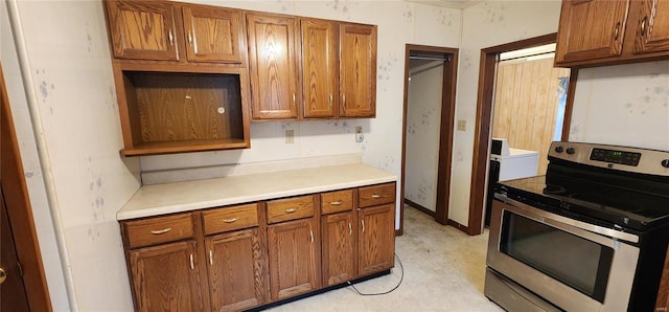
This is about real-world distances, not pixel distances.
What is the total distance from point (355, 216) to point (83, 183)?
1591mm

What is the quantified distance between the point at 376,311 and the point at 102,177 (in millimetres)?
1871

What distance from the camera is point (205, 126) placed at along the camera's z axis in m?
2.17

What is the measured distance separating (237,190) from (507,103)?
4.72 metres

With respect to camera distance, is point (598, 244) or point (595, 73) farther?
point (595, 73)

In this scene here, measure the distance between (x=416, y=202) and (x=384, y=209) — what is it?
1.88 meters

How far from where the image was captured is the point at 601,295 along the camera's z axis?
55.6 inches

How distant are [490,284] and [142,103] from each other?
2809 mm

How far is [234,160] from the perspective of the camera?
2.31 meters

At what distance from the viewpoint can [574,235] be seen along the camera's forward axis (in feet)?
4.92

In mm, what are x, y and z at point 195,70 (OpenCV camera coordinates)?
(-893, -549, 1816)

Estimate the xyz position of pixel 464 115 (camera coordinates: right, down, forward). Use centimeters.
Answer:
(141, -43, 304)

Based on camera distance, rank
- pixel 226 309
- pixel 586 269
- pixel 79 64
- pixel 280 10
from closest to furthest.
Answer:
1. pixel 79 64
2. pixel 586 269
3. pixel 226 309
4. pixel 280 10

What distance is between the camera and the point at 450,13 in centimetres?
293

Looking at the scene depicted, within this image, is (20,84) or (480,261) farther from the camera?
(480,261)

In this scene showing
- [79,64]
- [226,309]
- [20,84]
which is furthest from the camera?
[226,309]

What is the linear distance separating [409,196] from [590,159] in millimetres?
2396

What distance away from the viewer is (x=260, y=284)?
193 cm

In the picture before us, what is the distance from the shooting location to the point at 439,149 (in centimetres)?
337

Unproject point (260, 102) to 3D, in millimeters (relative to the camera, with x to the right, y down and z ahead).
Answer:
(-528, -386, 2020)

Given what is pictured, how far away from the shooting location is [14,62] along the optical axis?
2.77 feet

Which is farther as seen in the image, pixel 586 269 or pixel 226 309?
pixel 226 309

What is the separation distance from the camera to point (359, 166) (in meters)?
2.58
